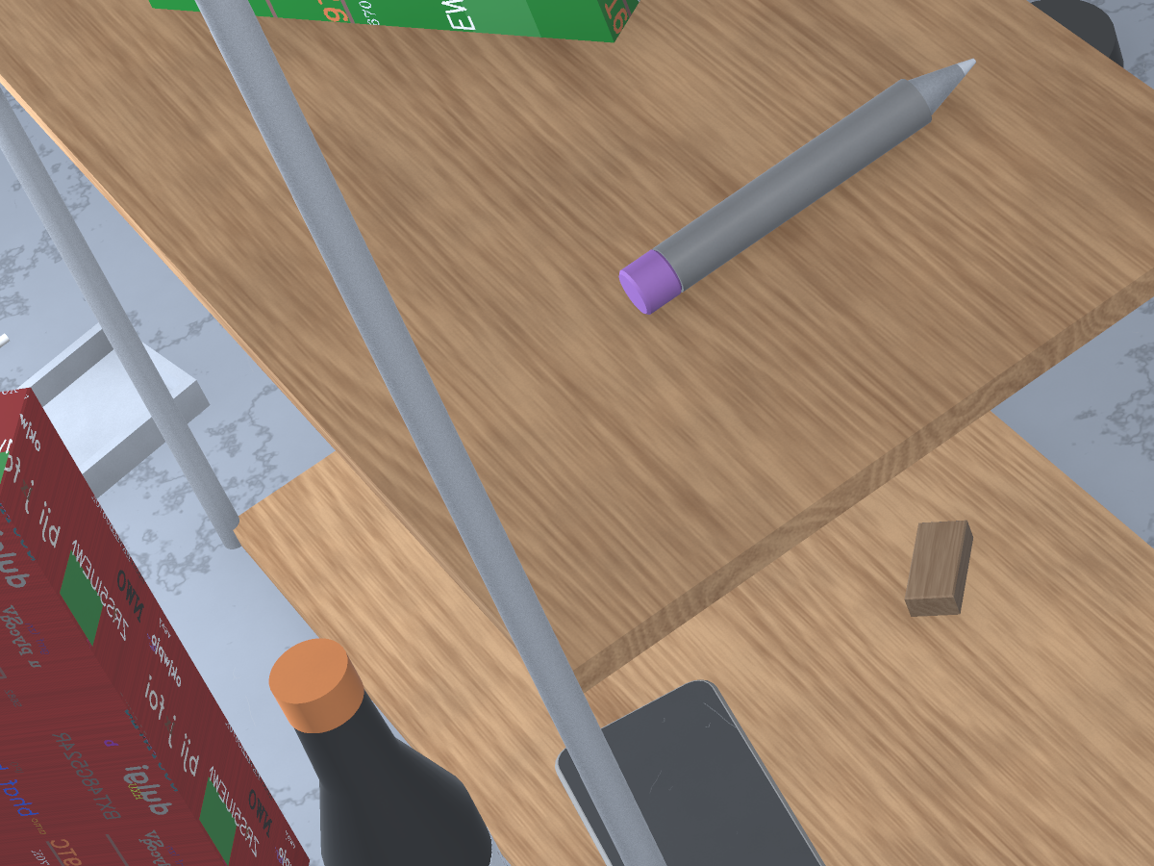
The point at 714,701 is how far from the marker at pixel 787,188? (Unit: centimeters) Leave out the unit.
35
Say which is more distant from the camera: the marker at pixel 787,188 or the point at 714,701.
point at 714,701
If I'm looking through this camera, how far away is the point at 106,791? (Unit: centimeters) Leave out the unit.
147
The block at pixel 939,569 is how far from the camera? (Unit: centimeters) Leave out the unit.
156
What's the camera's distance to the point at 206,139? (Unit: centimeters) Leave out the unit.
140
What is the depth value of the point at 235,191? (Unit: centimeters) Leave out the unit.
137
